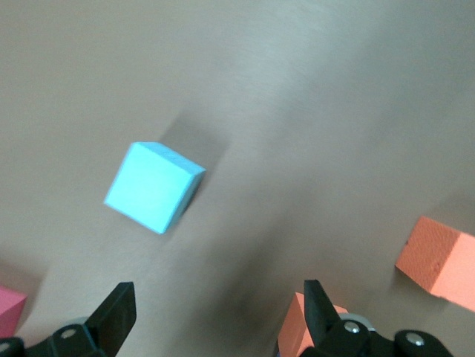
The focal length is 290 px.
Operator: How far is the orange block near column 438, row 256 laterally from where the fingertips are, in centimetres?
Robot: 19.0 centimetres to the right
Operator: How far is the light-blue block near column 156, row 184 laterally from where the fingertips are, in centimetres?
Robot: 6.1 centimetres to the left
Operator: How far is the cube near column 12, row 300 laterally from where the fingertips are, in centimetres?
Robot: 24.0 centimetres to the left
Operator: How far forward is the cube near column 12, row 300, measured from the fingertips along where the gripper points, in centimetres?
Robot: 14.6 centimetres
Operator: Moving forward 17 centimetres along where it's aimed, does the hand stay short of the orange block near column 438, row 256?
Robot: No
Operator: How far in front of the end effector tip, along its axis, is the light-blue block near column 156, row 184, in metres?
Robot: 0.095 metres
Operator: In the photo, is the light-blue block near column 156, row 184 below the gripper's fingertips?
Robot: No
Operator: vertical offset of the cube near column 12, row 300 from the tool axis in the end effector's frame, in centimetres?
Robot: 9.2 centimetres down
